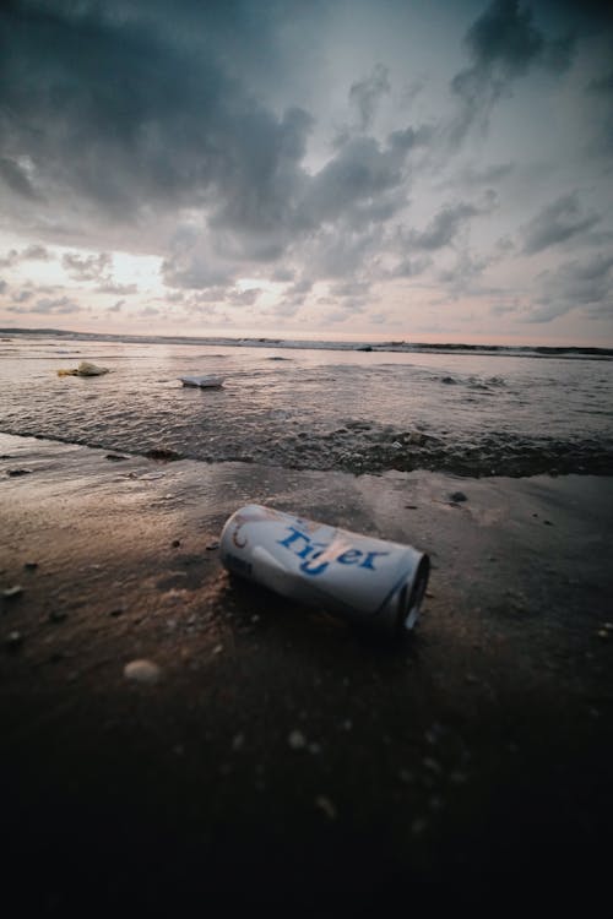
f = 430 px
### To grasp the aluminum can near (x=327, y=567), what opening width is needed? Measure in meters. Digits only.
0.051

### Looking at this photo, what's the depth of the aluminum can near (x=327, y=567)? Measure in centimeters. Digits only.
27.4

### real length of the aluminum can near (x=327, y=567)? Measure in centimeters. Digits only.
13.7

